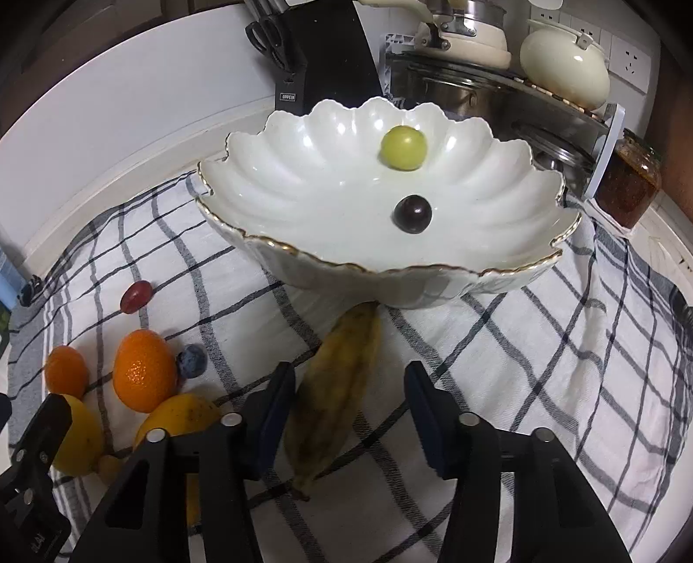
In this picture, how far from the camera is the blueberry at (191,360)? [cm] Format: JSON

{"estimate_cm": 13.3}

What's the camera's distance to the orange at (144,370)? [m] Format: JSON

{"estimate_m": 0.106}

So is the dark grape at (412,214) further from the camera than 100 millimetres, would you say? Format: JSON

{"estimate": true}

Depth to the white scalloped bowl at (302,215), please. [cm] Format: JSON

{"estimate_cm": 22.1}

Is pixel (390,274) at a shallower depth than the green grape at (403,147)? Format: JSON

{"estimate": true}

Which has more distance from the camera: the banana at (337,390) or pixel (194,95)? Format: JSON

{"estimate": "pixel (194,95)"}

